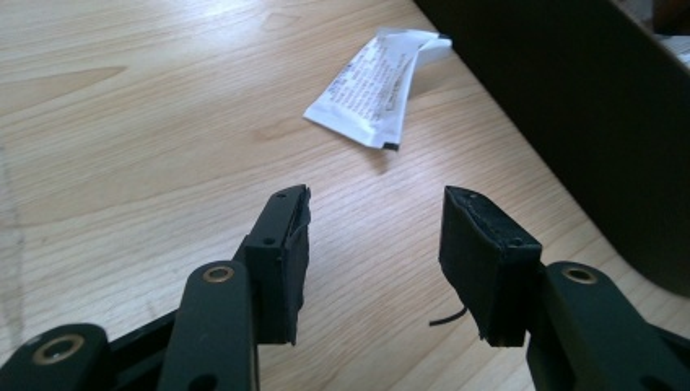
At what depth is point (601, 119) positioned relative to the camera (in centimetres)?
13.7

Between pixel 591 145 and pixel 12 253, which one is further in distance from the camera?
pixel 591 145

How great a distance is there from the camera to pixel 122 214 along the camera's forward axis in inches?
4.93

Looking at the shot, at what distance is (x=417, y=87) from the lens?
173 millimetres

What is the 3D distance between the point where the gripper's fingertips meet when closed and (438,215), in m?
0.044

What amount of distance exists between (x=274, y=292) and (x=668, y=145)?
140 millimetres

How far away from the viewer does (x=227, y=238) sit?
0.128m

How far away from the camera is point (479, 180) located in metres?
0.158

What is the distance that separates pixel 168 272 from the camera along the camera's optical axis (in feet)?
0.394

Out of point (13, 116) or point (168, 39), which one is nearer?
point (13, 116)

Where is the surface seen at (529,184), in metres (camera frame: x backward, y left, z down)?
(-0.161, -0.085, -0.005)

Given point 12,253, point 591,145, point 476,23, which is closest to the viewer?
point 12,253

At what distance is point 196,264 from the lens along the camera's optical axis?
12.3 cm

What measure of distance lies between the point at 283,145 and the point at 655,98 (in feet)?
0.440

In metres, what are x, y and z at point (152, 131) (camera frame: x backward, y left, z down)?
(-0.140, 0.077, -0.026)

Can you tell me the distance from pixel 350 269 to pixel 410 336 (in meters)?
0.032

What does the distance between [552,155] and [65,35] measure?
222 mm

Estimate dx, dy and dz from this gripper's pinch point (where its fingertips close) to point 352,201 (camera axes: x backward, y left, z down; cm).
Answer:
(-2.9, 0.7, -0.5)

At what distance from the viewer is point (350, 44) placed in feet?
0.583

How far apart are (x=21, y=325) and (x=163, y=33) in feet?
0.416

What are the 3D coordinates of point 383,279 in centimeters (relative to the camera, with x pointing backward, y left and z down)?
(-13.2, -1.4, 3.1)

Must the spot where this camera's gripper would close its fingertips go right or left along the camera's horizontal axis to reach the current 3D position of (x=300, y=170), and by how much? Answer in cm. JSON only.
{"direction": "left", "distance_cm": 2.8}

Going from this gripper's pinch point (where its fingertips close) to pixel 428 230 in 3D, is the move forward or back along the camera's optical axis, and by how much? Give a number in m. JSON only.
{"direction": "forward", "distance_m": 0.030}

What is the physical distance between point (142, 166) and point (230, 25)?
8.3 centimetres

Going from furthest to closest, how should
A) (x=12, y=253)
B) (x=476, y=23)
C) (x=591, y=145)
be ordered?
(x=476, y=23)
(x=591, y=145)
(x=12, y=253)

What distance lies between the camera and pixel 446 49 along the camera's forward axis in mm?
157
